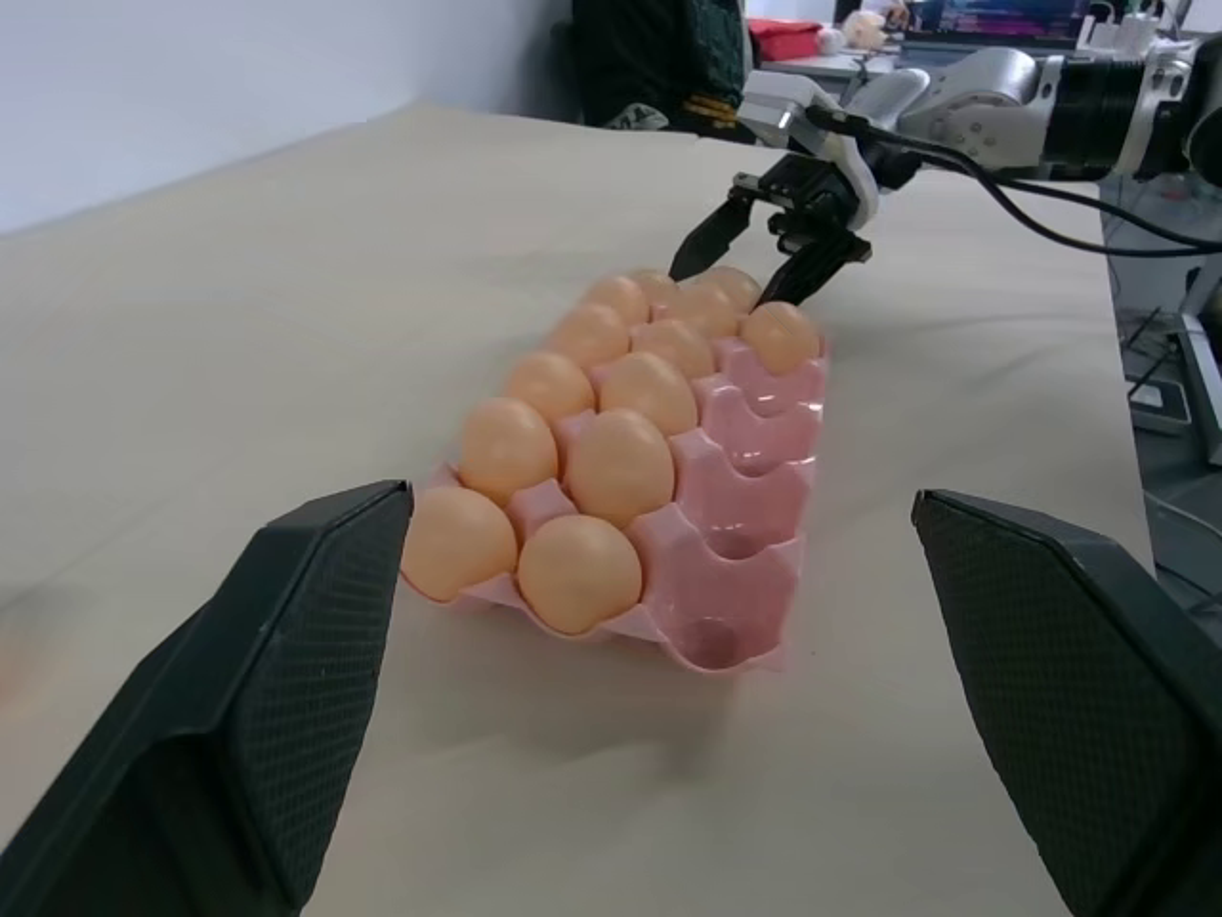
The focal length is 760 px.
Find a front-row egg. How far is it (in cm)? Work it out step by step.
Position in the image: (621, 467)
Opposite edges: (569, 493), (665, 442)
Size in the image = sqrt((665 - 569)^2 + (493 - 442)^2) = 109 px
Actual size ≈ 3.8 cm
Distance = focal length * actual size / size in the image = 760 * 3.8 / 109 = 26.5 cm
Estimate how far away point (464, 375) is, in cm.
39.7
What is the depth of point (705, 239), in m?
0.461
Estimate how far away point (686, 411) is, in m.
0.294
